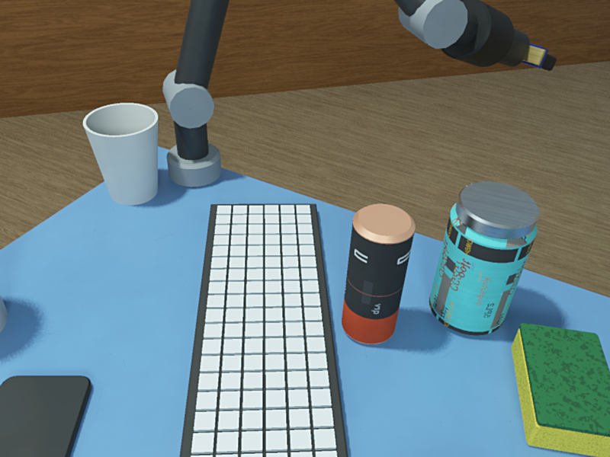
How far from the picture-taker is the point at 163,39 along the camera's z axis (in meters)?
2.538

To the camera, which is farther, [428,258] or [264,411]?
[428,258]

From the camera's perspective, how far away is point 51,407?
1.529 ft

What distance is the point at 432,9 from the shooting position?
0.579 m

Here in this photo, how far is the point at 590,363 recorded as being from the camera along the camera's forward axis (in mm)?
489

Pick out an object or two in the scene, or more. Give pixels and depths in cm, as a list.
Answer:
- can (376, 272): 48.0 cm
- jar (483, 257): 48.9 cm

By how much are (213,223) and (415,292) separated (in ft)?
0.798

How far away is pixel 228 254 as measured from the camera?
616 millimetres

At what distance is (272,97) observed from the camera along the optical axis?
2.808 m

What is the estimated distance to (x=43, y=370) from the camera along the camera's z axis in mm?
505

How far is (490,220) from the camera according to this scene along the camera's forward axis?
0.475 metres

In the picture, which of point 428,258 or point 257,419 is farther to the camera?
point 428,258

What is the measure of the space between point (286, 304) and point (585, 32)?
3303 millimetres

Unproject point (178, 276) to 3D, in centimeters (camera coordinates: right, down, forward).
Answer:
(-13.6, 5.2, 60.6)

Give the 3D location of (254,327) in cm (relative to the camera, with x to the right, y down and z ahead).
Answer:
(-4.8, 9.3, 53.2)

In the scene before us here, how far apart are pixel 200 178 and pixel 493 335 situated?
40.2cm

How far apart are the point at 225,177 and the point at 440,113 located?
218.3 cm

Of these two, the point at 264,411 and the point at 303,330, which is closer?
the point at 264,411
